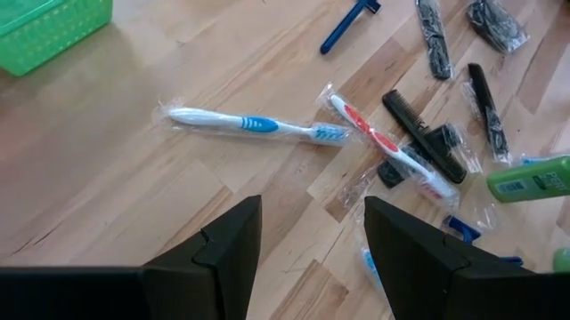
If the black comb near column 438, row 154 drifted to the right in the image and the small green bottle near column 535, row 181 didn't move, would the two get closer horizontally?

Yes

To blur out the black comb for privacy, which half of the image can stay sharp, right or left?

Left

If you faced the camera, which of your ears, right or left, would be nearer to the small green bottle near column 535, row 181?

Left

